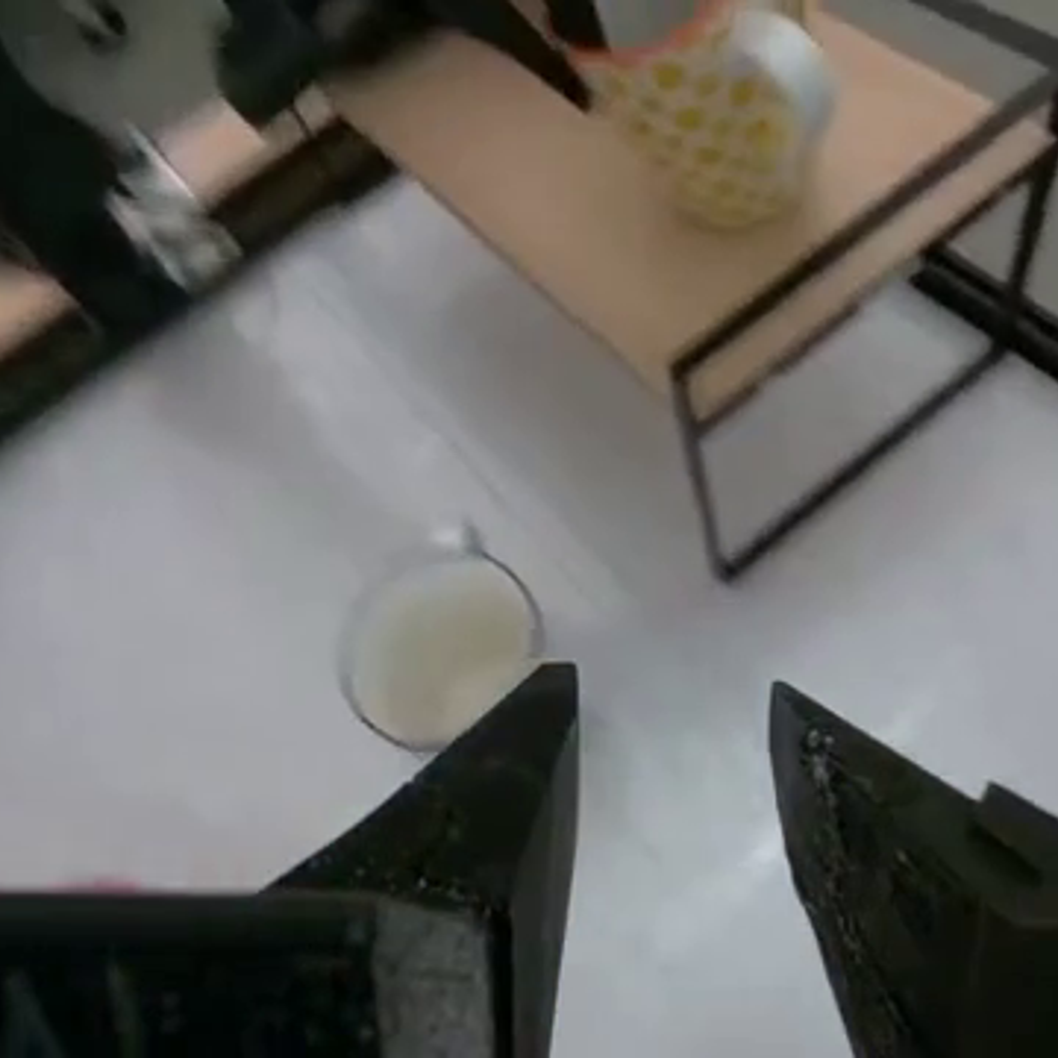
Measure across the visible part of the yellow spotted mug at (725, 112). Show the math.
Real span ≈ 7.1 cm
Opposite edges: (634, 142), (830, 79)
Span in pixels = √((830 - 634)² + (142 - 79)²) = 206 px
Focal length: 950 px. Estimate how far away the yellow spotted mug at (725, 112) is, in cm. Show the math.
Distance = focal length × real span / span in pixels = 950 × 7.1 / 206 = 32.7 cm
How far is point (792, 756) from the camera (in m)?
0.096
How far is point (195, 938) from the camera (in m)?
0.035
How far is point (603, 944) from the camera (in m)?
0.421
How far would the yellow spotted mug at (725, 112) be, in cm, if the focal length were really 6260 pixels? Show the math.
Distance = focal length × real span / span in pixels = 6260 × 7.1 / 206 = 215.8 cm
